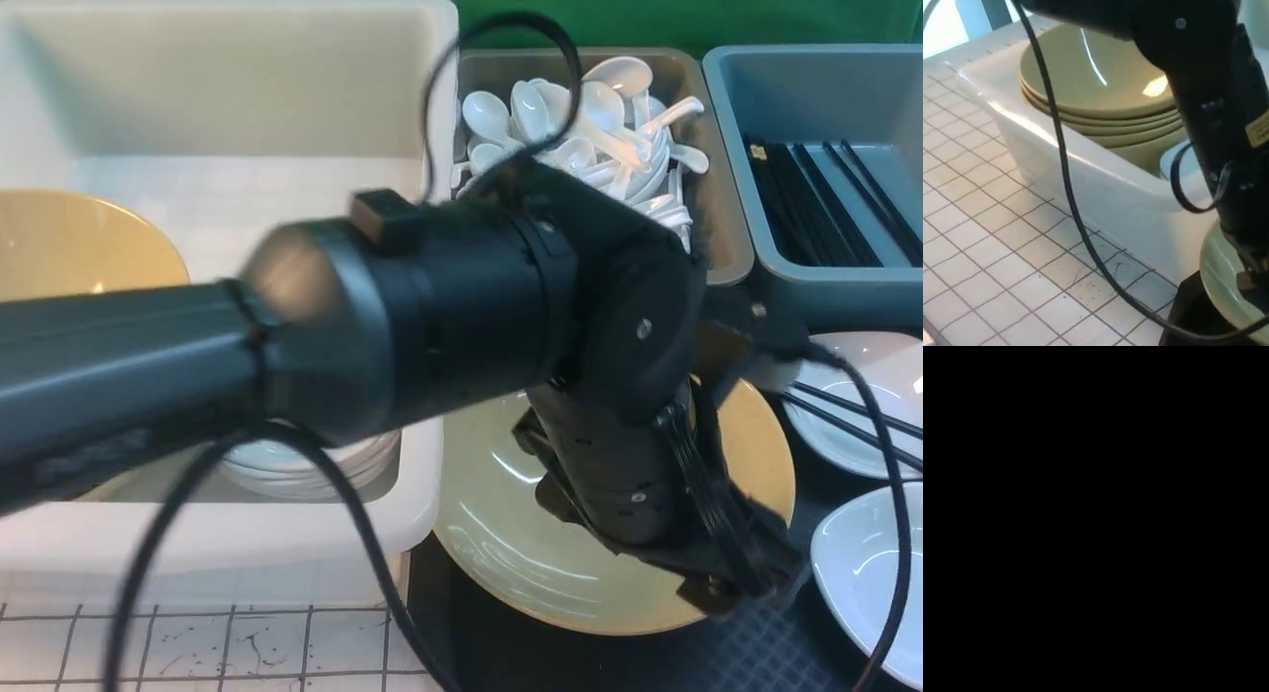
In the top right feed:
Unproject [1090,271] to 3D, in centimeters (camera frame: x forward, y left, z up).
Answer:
(71.1, 0.6, -10.4)

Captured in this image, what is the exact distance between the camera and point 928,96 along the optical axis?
1.146 meters

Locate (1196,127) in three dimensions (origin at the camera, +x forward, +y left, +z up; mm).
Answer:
(409, -61, 27)

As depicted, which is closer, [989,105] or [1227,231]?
[1227,231]

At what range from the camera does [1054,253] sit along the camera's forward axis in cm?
74.7

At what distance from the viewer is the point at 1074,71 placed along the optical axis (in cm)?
85.1

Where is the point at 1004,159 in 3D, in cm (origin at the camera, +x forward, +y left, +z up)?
(93.5, 12.4, 1.8)

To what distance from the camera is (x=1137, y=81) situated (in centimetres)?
86.3

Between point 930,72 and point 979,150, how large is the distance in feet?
1.044

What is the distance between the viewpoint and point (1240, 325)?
0.513m

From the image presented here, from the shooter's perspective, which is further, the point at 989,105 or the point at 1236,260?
the point at 989,105

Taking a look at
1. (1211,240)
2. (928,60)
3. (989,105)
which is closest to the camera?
(1211,240)

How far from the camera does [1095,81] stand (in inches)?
33.91

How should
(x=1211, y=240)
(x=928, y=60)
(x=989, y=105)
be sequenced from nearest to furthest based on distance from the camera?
(x=1211, y=240), (x=989, y=105), (x=928, y=60)

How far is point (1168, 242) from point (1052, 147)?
0.150 metres

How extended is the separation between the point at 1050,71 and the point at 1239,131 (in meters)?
0.461

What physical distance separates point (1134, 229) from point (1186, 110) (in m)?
0.286

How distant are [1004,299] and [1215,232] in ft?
0.794

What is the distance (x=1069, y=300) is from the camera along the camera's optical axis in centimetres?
68.3

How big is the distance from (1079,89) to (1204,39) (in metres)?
0.473

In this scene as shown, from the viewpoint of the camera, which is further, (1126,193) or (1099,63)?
(1099,63)

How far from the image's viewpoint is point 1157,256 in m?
0.664

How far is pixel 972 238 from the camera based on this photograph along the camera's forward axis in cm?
80.0
